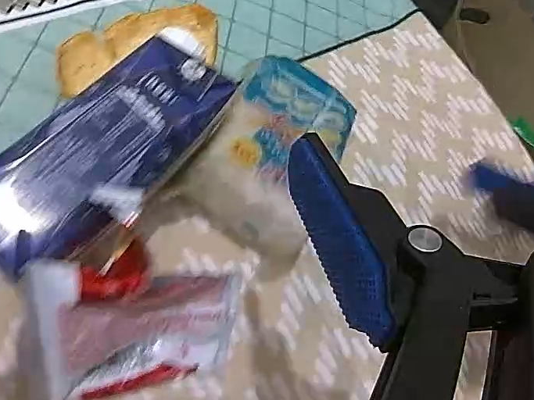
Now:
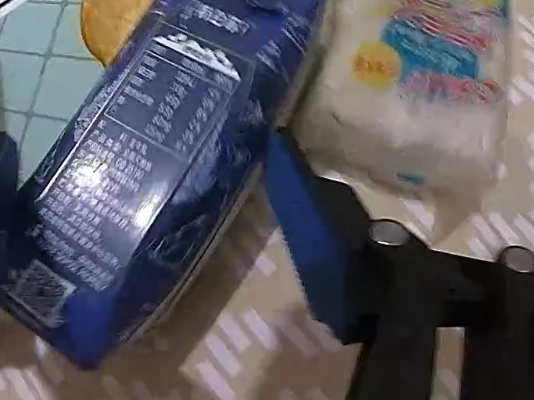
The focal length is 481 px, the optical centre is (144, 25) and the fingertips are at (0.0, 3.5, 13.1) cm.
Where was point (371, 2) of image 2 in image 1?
[254, 113]
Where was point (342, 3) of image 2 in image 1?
[235, 107]
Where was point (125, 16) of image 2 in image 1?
[83, 69]
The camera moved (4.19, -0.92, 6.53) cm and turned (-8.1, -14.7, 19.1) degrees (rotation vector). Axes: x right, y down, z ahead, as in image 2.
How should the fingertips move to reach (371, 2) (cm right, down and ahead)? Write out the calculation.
Same point in image 1: (254, 113)
Lens distortion: too large to triangulate
Estimated depth: about 13.7 cm
Right of the camera: about 7.0 cm
Down from the camera: about -0.7 cm
From the fingertips = (right, down, depth) - fingertips = (7.0, -0.7, 13.7) - (0.0, 3.5, 13.1) = (7.0, -4.2, 0.6) cm
Would the fingertips close on that exact spot? no
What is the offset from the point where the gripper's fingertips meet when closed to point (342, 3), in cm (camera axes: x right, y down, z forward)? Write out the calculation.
Same point in image 1: (235, 107)
Lens distortion: too large to triangulate
Estimated depth: about 14.0 cm
Right of the camera: about 6.1 cm
Down from the camera: about -0.7 cm
From the fingertips = (right, down, depth) - fingertips = (6.1, -0.7, 14.0) - (0.0, 3.5, 13.1) = (6.1, -4.2, 0.9) cm
Would the fingertips close on that exact spot? no
